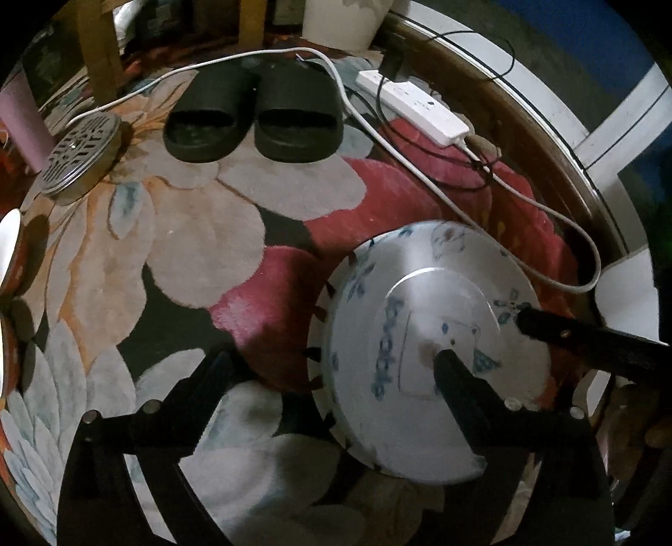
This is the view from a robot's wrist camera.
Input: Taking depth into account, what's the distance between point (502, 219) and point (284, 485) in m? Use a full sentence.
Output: distance from point (502, 219) to point (284, 485) is roughly 0.386 m
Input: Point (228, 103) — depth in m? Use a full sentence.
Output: The picture puts point (228, 103) at a depth of 0.205 m.
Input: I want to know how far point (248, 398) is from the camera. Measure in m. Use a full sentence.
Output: Point (248, 398) is at a depth of 0.165 m.
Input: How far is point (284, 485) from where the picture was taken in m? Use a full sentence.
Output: In this image, the depth of point (284, 485) is roughly 0.146 m.
